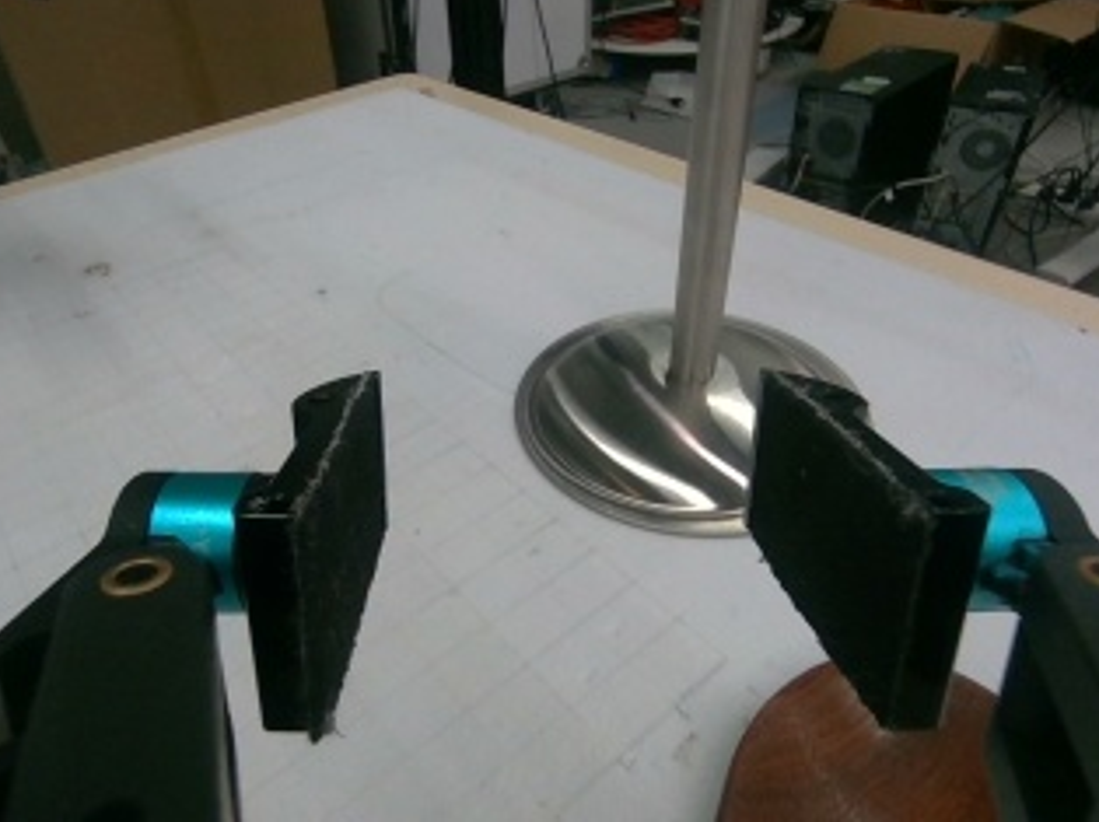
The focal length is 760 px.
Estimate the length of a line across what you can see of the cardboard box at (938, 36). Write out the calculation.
Actual size ≈ 72.3 cm
Edges: (827, 36), (1086, 36)
Size in the image = 1086 − 827 = 259 px
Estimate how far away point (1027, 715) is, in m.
0.067
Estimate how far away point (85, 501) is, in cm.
30.9
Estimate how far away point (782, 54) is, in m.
3.009
